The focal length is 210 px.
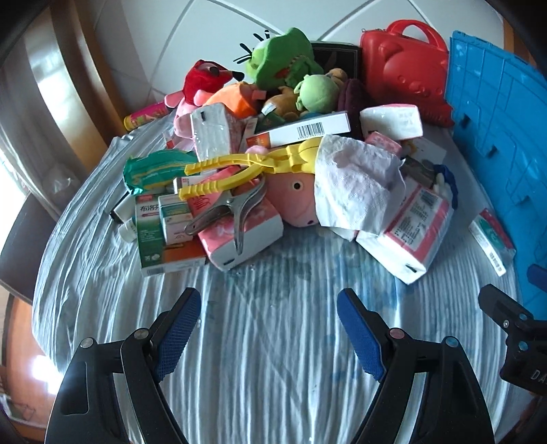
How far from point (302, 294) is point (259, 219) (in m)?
0.096

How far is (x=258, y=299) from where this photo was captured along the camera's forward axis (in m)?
0.228

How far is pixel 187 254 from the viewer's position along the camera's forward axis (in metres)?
0.243

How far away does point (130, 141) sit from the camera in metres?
0.546

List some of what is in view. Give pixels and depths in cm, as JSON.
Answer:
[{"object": "pink pig plush", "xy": [293, 198], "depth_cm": 24.5}, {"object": "striped cloth", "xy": [273, 341], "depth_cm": 19.9}, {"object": "loose tissue", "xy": [355, 180], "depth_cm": 18.5}]

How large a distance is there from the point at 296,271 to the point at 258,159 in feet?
0.441

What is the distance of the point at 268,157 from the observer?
8.92 inches

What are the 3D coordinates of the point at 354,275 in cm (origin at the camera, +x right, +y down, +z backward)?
(9.8, 4.9, -22.6)

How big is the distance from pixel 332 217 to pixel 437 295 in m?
0.173

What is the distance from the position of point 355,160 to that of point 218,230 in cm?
16.4

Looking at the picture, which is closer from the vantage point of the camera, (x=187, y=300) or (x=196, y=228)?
(x=187, y=300)

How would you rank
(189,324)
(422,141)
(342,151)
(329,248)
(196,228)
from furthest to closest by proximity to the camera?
1. (422,141)
2. (329,248)
3. (196,228)
4. (342,151)
5. (189,324)

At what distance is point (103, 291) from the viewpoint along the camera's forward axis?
0.257 meters

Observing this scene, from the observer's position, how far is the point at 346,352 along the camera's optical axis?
0.180 m

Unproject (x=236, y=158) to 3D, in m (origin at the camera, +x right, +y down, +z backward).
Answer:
(-0.038, -0.088, -0.235)

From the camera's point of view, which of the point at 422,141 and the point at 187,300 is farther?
the point at 422,141

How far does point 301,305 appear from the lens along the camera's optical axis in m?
0.217

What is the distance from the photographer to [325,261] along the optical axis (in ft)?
0.794
